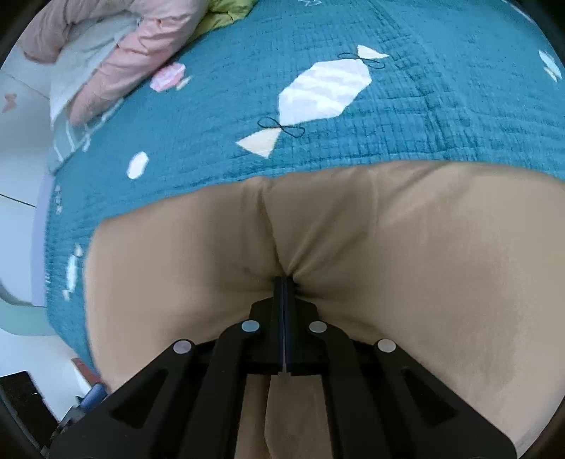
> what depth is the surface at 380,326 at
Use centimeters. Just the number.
8.5
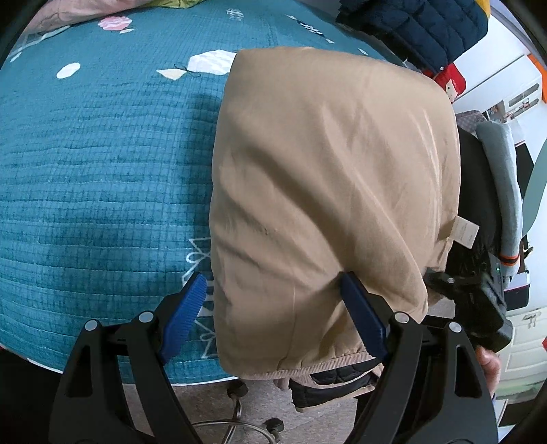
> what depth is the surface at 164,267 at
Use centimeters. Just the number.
14.3
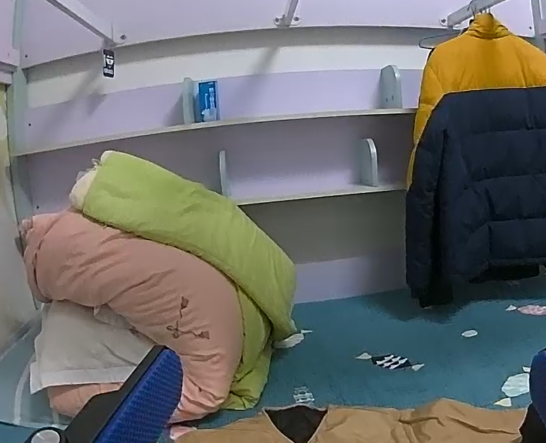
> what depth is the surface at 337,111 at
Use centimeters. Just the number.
125.4
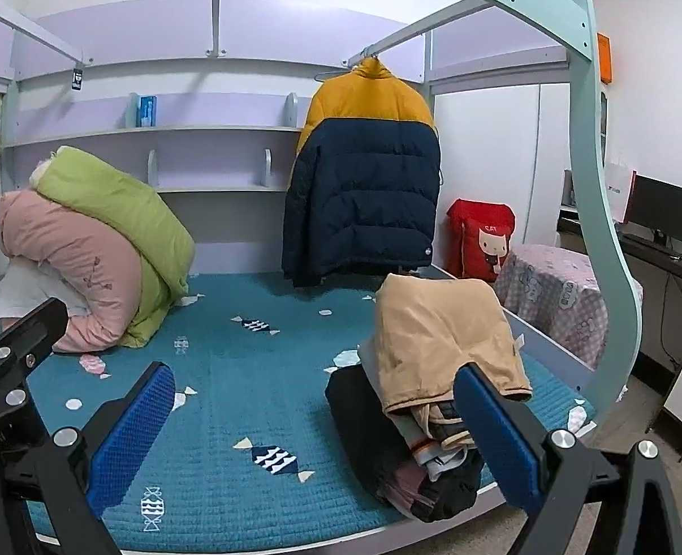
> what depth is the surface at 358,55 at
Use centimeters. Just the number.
116.5
